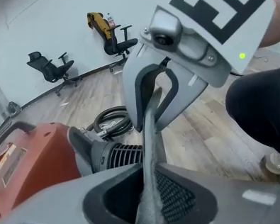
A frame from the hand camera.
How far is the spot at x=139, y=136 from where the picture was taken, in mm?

643

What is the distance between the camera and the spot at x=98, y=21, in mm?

1498

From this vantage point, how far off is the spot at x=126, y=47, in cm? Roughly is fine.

174

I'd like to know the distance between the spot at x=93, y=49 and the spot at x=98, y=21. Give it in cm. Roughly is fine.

70

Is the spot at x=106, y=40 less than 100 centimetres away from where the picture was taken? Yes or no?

No

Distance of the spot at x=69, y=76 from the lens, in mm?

2308

